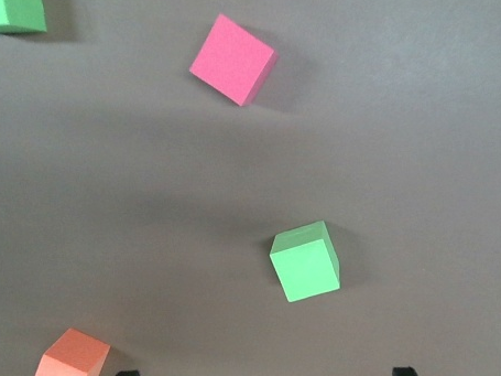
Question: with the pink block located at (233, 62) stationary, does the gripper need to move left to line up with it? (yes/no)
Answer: Yes

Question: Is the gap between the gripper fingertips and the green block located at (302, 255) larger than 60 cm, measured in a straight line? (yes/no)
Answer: No

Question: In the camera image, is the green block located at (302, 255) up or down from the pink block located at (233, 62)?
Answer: Down

